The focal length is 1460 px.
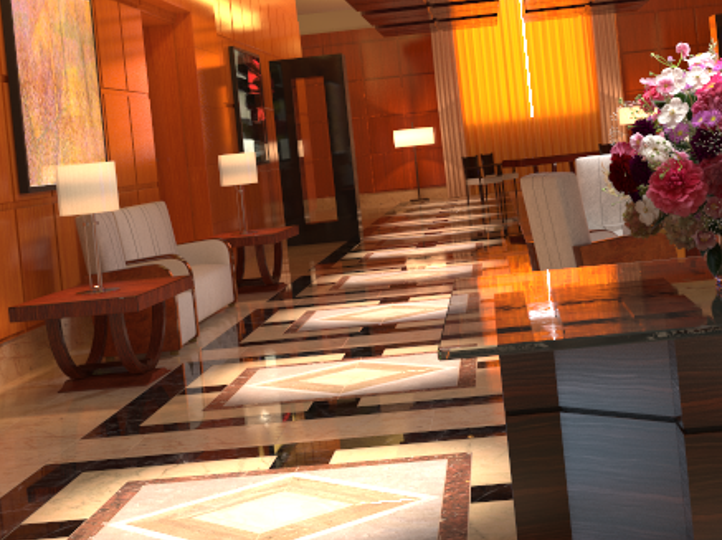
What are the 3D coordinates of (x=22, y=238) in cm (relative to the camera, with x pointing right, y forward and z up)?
(-214, 933, 20)

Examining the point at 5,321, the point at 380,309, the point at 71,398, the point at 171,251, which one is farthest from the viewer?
the point at 171,251

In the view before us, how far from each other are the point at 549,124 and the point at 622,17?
271cm

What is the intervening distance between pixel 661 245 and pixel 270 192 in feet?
40.0

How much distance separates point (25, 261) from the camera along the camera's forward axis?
936cm

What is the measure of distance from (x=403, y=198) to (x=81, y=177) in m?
23.0

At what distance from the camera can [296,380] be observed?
7.91 metres

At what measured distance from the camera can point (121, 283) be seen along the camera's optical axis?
8.94m

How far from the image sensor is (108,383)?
27.5 ft

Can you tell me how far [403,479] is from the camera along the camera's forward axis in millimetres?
5328

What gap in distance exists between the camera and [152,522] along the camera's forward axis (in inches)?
200

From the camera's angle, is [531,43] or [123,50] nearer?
[123,50]

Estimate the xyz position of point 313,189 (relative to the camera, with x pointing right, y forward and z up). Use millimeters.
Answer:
(-794, 24341, 1353)

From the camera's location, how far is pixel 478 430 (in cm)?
607

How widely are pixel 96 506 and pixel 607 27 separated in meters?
26.2

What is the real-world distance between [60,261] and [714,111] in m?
7.11

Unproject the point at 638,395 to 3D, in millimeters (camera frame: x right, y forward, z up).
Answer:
(667, 3530, -300)

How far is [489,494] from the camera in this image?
498cm

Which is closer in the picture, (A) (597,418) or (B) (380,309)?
(A) (597,418)

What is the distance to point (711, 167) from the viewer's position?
3.66 metres

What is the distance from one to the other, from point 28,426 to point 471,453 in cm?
265

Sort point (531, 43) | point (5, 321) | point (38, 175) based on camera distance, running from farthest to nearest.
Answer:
point (531, 43)
point (38, 175)
point (5, 321)

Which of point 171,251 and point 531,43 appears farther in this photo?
point 531,43
